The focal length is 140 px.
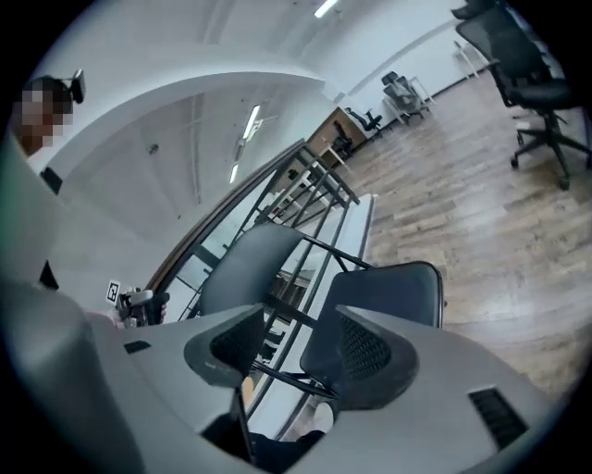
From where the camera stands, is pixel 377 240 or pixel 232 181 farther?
pixel 232 181

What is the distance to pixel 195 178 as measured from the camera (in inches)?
152.45

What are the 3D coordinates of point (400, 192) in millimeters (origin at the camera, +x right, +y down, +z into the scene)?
(997, -445, 1152)

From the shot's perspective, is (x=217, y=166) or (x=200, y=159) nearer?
(x=200, y=159)

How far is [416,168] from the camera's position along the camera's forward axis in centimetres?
114.7

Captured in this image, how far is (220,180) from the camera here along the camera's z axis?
5638 mm

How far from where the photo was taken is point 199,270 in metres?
5.21

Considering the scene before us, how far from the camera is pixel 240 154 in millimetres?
4308

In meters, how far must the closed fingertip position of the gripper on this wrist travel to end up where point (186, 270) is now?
6.85

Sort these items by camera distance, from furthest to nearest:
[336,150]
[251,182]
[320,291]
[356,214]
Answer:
[336,150], [356,214], [320,291], [251,182]

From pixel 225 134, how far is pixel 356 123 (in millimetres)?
4042

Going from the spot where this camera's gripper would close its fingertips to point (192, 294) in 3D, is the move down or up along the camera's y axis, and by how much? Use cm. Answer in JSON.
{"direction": "down", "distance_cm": 240.9}

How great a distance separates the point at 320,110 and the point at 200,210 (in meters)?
6.14

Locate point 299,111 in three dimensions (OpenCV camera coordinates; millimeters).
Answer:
(0, -4197, 3704)

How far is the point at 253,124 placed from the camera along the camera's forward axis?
3.46 metres

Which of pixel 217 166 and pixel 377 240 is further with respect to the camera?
pixel 217 166

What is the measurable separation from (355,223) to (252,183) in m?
0.99

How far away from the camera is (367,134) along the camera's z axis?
344.3cm

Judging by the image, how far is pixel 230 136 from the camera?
3.72 meters

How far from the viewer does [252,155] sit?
5.79 meters

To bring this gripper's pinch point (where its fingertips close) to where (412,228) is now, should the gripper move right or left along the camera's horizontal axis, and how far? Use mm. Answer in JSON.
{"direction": "right", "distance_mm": 806}

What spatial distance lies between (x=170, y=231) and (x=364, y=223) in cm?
672.3

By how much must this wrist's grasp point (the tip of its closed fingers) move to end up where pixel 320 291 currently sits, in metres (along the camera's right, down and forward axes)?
(0.171, 0.361, 0.918)

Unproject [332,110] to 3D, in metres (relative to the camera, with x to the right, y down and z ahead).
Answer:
(1.027, -3.916, 3.352)

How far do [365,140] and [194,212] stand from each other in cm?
720.7

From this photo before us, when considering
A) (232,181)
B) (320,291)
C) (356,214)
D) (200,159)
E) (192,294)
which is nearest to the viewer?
(320,291)

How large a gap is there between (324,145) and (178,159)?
180.68 inches
